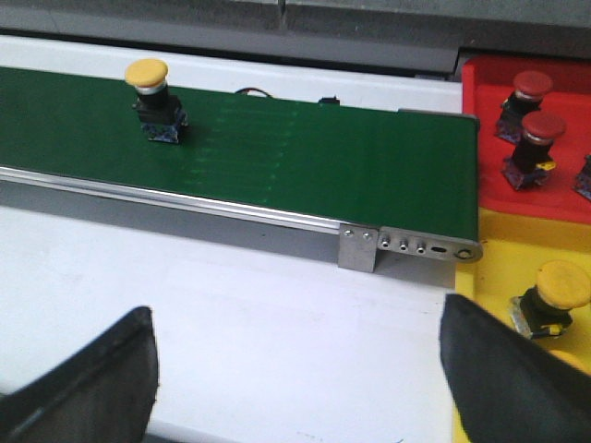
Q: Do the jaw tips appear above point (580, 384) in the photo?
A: yes
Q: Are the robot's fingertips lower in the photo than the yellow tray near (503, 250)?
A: yes
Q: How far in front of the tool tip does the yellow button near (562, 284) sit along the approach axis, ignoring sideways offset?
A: 18.8 cm
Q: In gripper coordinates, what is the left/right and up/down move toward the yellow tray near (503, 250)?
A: 19.4 cm right, 11.5 cm down
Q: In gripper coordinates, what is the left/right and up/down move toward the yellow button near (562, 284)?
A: 18.6 cm right, 9.1 cm down
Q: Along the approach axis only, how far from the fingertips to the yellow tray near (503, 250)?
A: 29.4 cm
